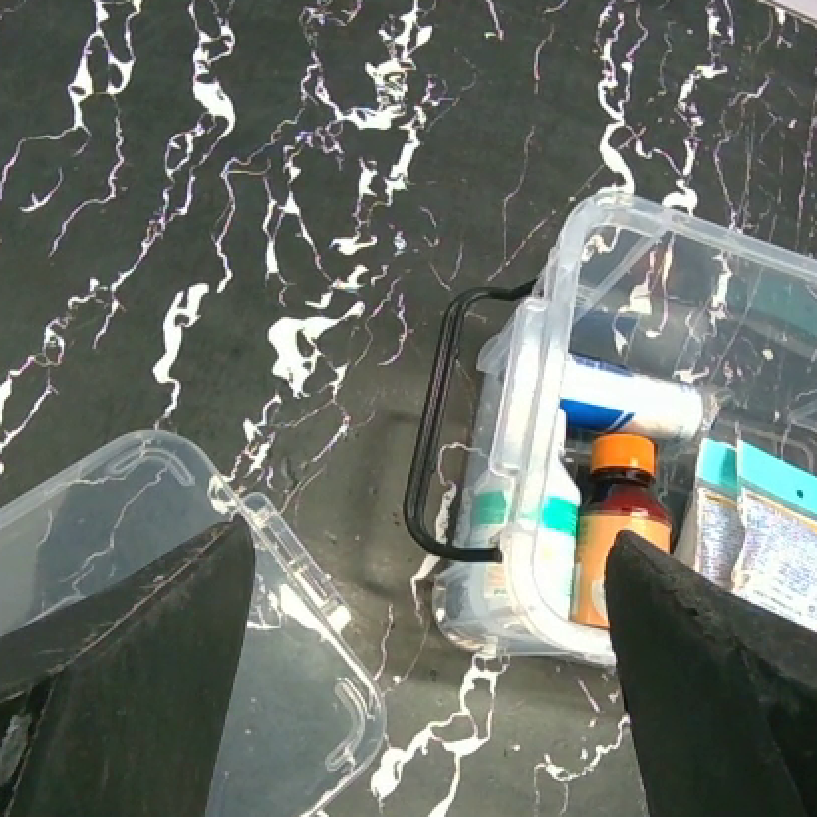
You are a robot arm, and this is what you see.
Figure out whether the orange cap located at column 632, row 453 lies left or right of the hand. Right
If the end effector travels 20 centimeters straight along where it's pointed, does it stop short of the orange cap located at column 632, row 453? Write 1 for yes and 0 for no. 0
